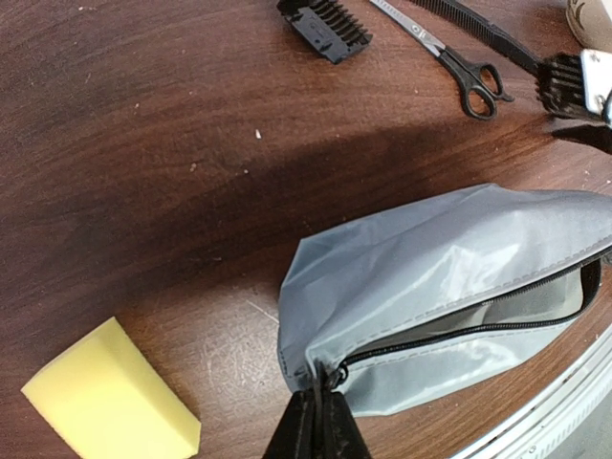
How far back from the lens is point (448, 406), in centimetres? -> 21.5
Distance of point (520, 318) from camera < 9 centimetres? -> No.
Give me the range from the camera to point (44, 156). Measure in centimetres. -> 13.7
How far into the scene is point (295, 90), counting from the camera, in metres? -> 0.170
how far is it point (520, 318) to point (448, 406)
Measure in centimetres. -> 13.4
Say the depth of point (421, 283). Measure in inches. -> 3.9
